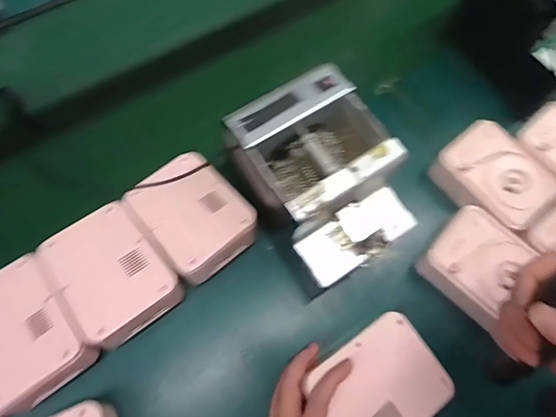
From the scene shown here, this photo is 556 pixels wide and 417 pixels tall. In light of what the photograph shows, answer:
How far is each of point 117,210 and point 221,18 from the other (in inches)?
22.60

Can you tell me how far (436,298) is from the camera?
49.1 centimetres

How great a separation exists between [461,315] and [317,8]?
64.3cm

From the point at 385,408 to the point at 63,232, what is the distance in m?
0.37

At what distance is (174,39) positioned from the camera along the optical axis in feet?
2.73

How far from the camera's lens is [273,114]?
0.37m

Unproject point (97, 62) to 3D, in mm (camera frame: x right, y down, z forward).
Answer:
(-352, -284, 773)

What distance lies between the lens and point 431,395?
38.6 centimetres

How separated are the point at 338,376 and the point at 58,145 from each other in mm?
636

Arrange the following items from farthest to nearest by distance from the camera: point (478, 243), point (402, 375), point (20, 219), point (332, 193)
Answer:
point (20, 219) → point (478, 243) → point (402, 375) → point (332, 193)

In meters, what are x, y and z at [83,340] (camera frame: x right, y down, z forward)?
(-0.182, 0.124, 0.371)

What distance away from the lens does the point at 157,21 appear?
80.7cm

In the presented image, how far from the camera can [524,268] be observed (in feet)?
1.00

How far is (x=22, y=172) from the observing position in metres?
0.66

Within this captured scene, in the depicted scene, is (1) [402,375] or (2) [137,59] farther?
(2) [137,59]

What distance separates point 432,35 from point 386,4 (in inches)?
4.15

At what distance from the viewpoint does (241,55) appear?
87.4 cm

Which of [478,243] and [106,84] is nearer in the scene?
[478,243]

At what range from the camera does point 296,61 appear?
2.851 ft

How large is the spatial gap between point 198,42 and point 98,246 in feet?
1.95

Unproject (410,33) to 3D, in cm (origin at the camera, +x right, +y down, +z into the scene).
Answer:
(25.0, -33.0, 74.6)

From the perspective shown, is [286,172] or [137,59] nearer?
[286,172]

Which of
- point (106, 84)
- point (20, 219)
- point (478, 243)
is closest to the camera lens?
point (478, 243)
